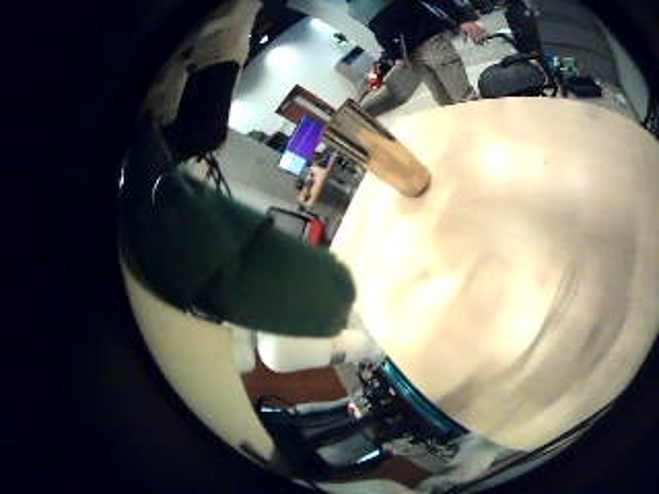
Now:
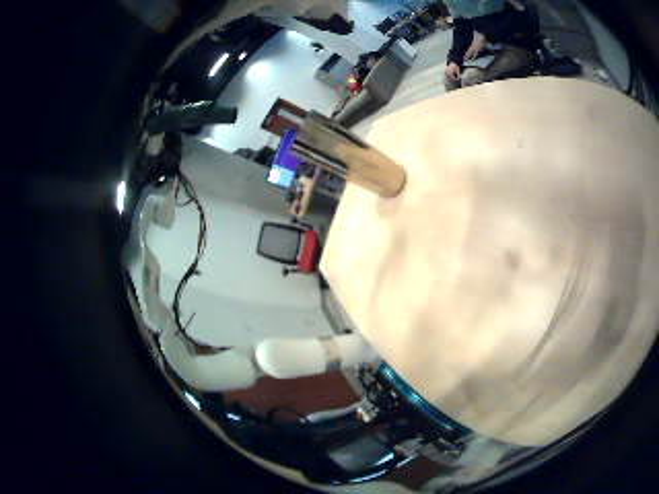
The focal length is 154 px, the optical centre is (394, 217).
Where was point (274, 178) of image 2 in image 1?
[286, 163]
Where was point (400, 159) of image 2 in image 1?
[426, 160]
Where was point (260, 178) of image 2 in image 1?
[271, 162]
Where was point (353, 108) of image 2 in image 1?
[370, 103]
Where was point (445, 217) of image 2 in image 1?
[468, 223]
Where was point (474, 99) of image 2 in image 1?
[503, 112]
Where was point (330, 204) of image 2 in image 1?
[338, 196]
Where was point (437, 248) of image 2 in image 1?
[457, 252]
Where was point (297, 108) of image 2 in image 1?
[314, 97]
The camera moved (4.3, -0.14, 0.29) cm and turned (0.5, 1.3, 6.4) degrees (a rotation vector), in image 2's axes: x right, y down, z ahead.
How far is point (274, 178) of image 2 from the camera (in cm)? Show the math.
In image 1: (286, 163)
Lens distortion: too large to triangulate
Estimated depth ~ 157.6 cm
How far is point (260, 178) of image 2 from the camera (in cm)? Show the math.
In image 1: (271, 162)
Lens distortion: too large to triangulate
Estimated depth ~ 167.5 cm
